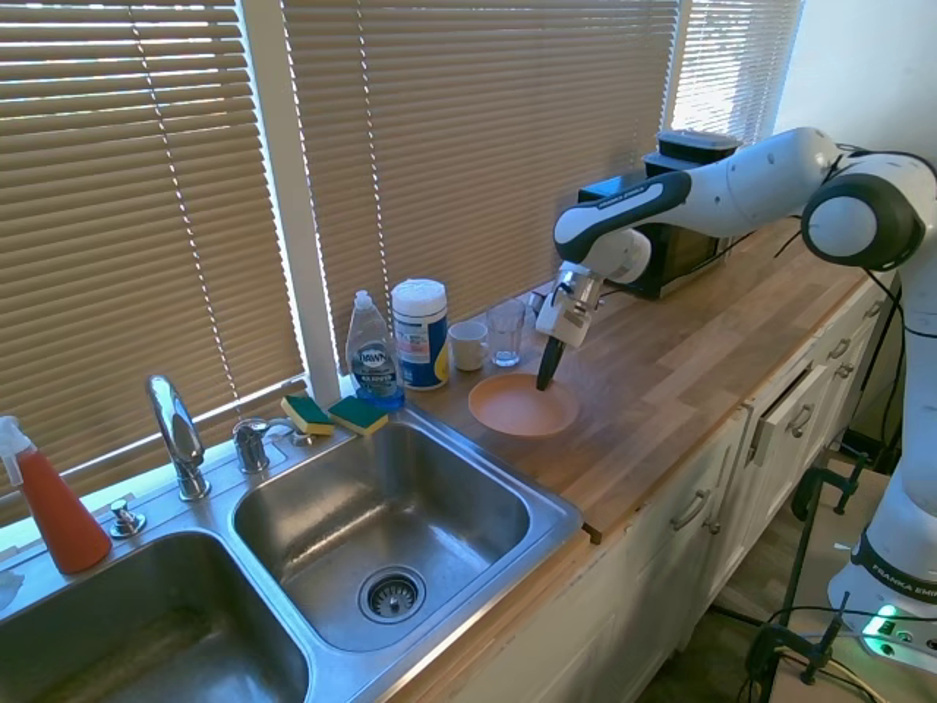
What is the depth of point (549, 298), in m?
1.04
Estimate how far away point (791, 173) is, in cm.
73.9
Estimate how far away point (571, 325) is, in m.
1.11
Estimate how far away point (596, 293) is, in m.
1.10
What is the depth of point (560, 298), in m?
1.04
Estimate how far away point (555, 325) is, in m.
1.04
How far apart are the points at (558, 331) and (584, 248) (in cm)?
16.7
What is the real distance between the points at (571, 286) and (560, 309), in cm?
7.3
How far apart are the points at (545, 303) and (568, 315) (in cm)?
6.9
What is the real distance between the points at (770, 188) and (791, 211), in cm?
5.1
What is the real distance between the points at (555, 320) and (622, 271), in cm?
14.0
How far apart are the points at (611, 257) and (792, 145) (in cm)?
31.5
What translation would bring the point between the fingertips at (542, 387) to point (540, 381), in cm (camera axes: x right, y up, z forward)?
-0.4, 1.2, -0.7
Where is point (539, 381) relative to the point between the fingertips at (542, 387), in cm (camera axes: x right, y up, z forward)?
-0.6, 1.1, -0.5
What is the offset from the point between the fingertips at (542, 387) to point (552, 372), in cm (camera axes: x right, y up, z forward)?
1.9, 2.8, -0.6
